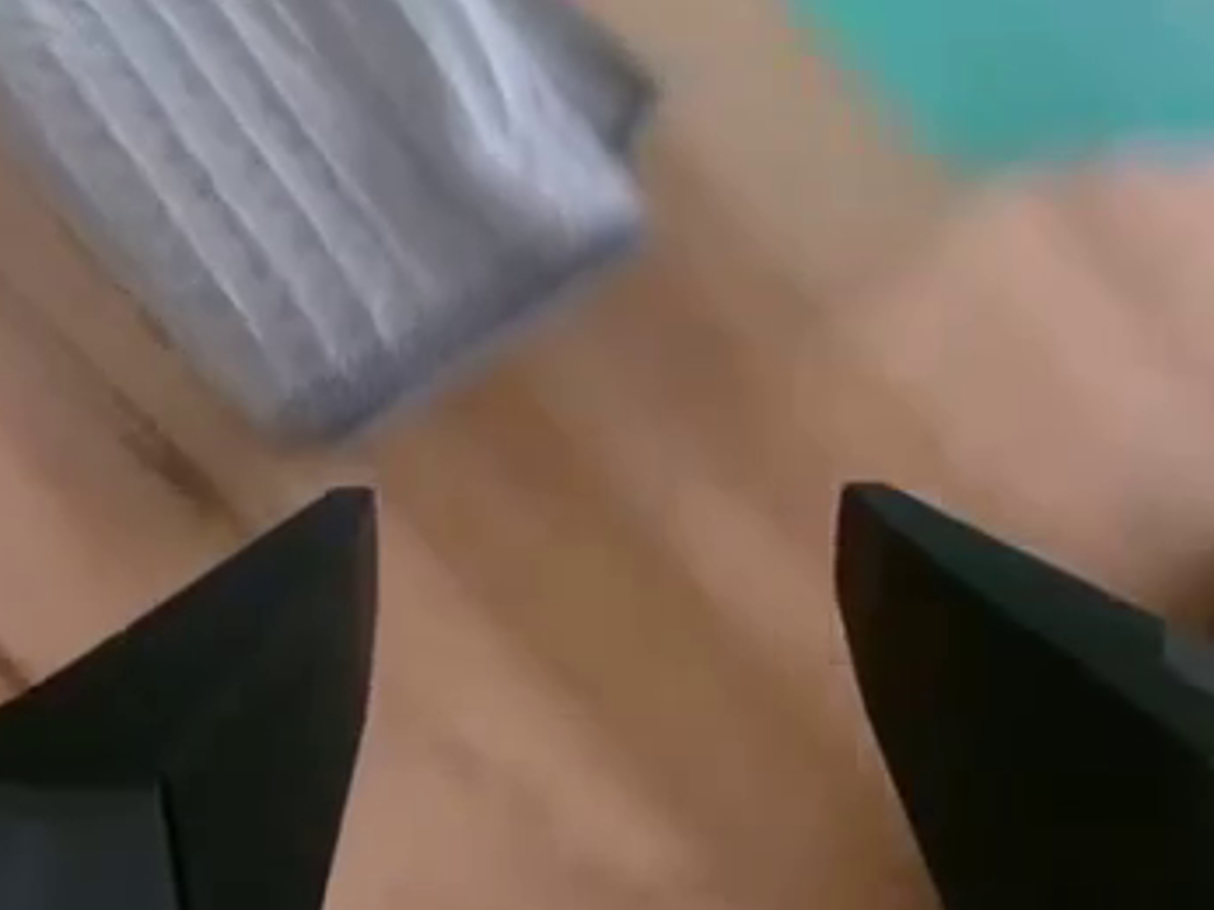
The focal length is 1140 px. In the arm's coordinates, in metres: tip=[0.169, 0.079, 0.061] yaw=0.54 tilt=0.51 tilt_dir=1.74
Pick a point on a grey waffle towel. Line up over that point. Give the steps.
Grey waffle towel: pixel (309, 103)
Spot straight below the gripper: (479, 505)
Error right in the picture ≈ -0.030 m
Error up in the picture ≈ 0.066 m
Picture right, in the arm's axes = (cos(yaw), sin(yaw)) = (cos(0.54), sin(0.54)) = (0.858, 0.514)
Picture up, in the arm's axes = (-sin(yaw), cos(yaw)) = (-0.514, 0.858)
Move = error right × picture right + error up × picture up = -0.030 × (0.858, 0.514) + 0.066 × (-0.514, 0.858) = (-0.060, 0.041) m
Target = tip + move = (0.169, 0.079) + (-0.060, 0.041) = (0.109, 0.120) m
Length of the move = √((-0.060)² + 0.041²) = 0.073 m
Lined up before moving (within 0.02 m)? 0.073 ≥ 0.02, so no
